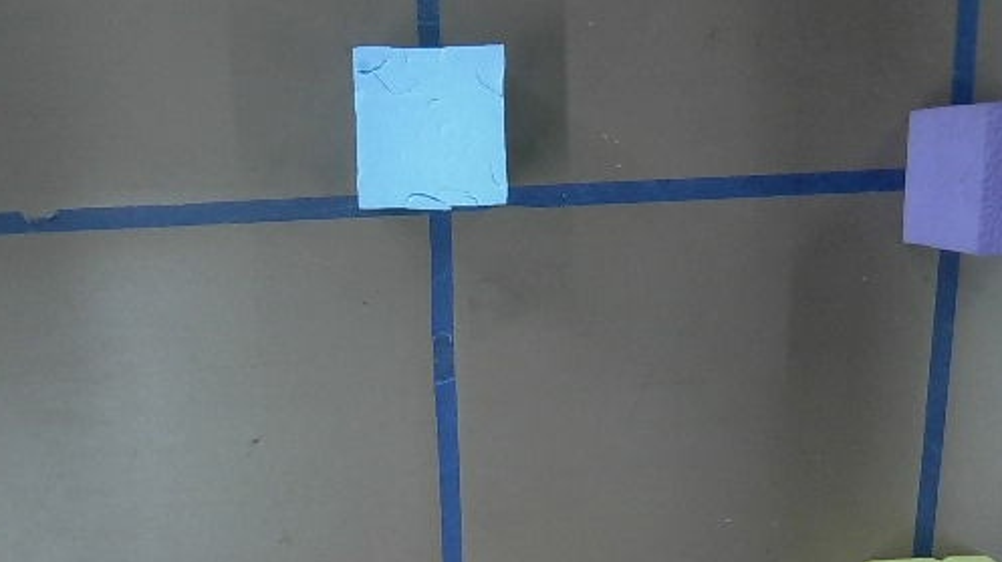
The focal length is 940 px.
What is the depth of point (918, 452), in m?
0.457
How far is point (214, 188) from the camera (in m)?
0.424
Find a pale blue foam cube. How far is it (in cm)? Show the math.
Location: (430, 103)
Edge pixels: (428, 49), (433, 208)
Span in pixels = √((433 − 428)² + (208 − 49)²) = 159 px
Physical span ≈ 5.9 cm
Depth = focal length × physical span / span in pixels = 940 × 5.9 / 159 = 34.9 cm
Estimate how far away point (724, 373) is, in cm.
44.7
